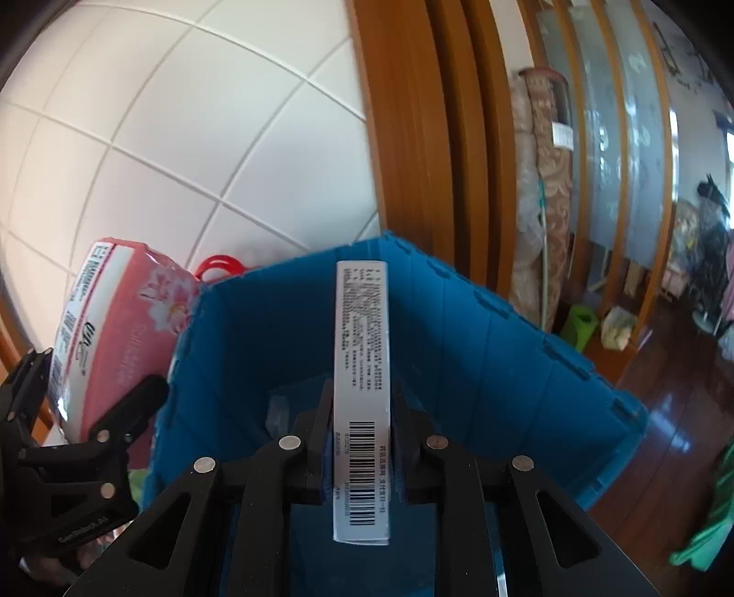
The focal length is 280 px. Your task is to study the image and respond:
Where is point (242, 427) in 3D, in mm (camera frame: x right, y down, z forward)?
(-194, 186, 406)

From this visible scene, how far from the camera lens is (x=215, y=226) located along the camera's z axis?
2.307ft

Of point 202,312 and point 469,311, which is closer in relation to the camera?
point 469,311

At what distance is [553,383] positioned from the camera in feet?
0.757

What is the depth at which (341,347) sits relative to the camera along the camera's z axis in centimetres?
10.0

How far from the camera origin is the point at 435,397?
1.641ft

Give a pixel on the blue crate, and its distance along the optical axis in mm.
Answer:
(505, 358), 302 mm

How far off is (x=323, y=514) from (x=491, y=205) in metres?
0.961

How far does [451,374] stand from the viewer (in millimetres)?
432

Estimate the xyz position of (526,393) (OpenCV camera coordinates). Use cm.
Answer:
(18.6, 9.0, 27.1)

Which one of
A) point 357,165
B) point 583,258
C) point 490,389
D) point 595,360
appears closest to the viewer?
point 490,389

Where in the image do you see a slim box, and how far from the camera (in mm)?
(363,391), 95 mm

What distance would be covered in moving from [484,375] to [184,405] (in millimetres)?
371

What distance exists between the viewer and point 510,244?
905 millimetres

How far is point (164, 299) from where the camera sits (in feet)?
0.364

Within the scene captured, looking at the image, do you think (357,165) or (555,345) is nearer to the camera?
(555,345)

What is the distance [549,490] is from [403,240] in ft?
1.655

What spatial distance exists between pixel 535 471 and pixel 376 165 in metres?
0.772

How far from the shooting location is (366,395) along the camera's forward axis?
95 millimetres
